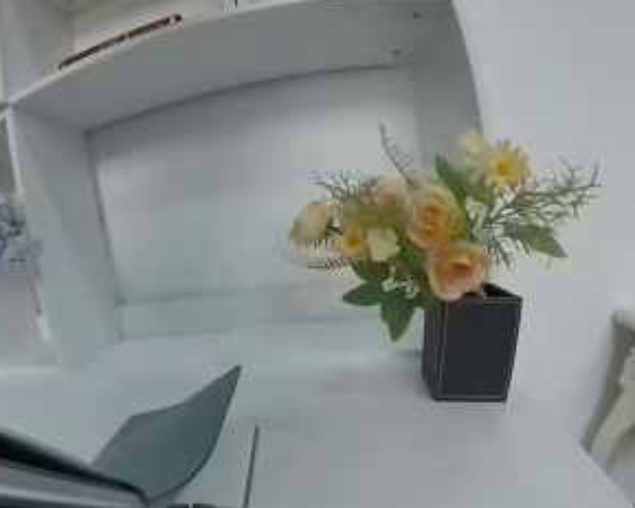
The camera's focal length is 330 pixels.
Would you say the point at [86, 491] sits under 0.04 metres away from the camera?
no
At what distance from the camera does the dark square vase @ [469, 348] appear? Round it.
~36 centimetres
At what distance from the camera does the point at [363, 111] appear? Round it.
~70 centimetres
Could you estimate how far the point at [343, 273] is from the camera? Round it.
~72 centimetres
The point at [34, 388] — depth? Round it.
~39 centimetres
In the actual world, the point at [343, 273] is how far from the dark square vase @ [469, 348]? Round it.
~37 centimetres
